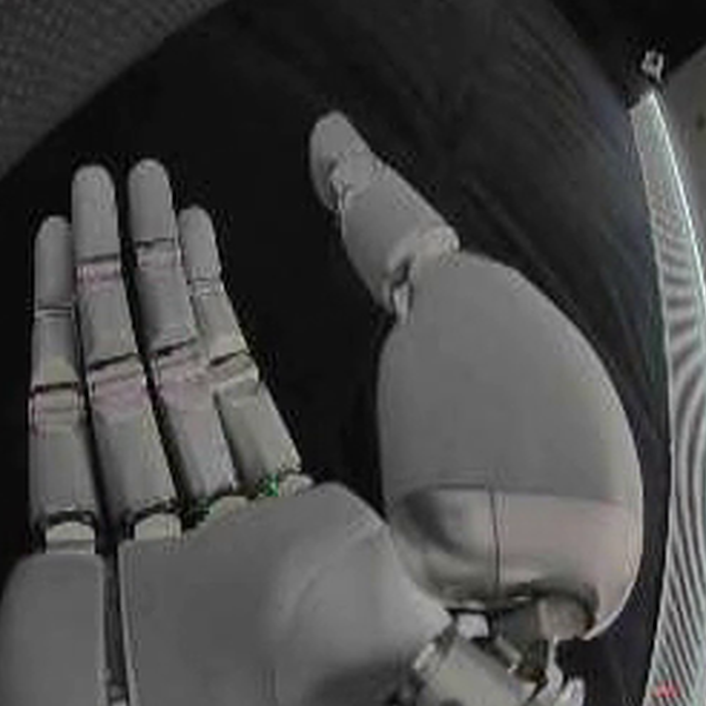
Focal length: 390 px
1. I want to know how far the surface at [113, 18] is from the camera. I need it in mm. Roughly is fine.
Maybe 170 mm.
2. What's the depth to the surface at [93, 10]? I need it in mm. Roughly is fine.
Approximately 149 mm.
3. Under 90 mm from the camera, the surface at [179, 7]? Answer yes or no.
No.
